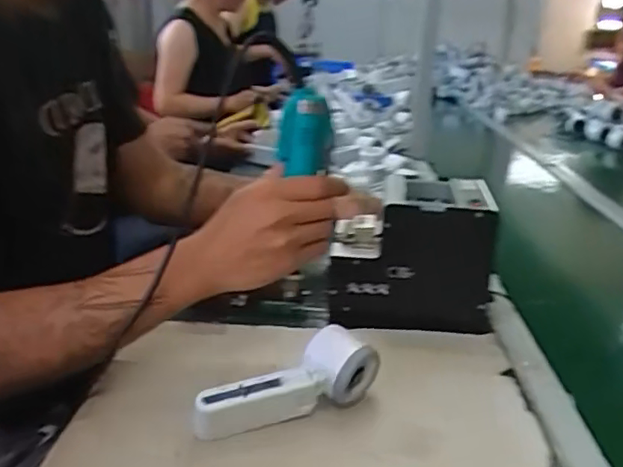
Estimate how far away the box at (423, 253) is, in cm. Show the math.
Edge pixels: (331, 258), (493, 258)
Actual size ≈ 19.8 cm
Apparent size = 493 − 331 = 162 px
Focal length ≈ 590 px
Distance = focal length × actual size / apparent size = 590 × 19.8 / 162 = 72.1 cm
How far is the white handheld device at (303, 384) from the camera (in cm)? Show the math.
Edge pixels: (198, 439), (373, 348)
Actual size ≈ 17.3 cm
Apparent size = √((373 − 198)² + (439 − 348)²) = 197 px
Distance = focal length × actual size / apparent size = 590 × 17.3 / 197 = 51.8 cm
